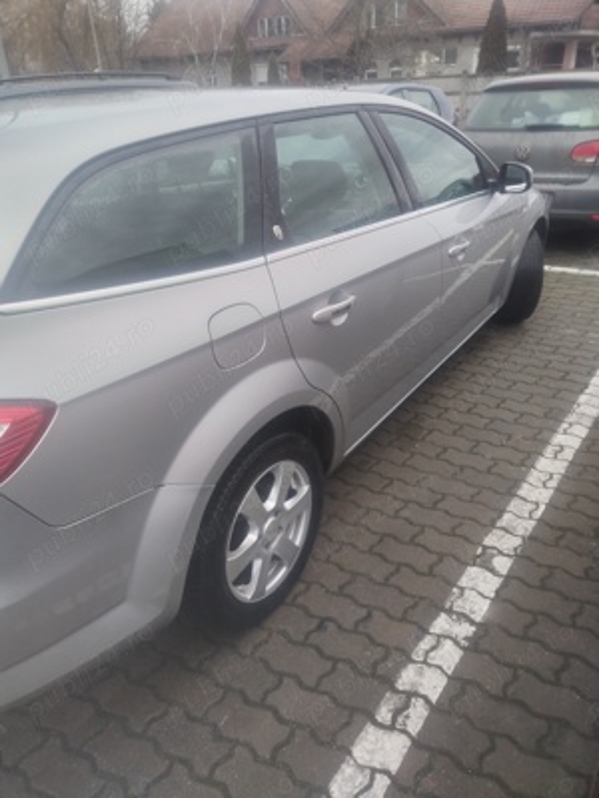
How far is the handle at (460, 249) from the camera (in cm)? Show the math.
Opposite edges: (448, 255), (470, 243)
True span ~ 10.1 cm
Span in the image = sqrt((470 - 448)**2 + (255 - 243)**2) = 25 px
Focal length ~ 600 px
Distance from the camera = focal length * true span / span in the image = 600 * 10.1 / 25 = 242.4 cm
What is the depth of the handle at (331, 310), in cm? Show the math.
Opposite edges: (311, 319), (355, 302)
True span ~ 13.3 cm
Span in the image = sqrt((355 - 311)**2 + (319 - 302)**2) = 47 px
Distance from the camera = focal length * true span / span in the image = 600 * 13.3 / 47 = 169.8 cm
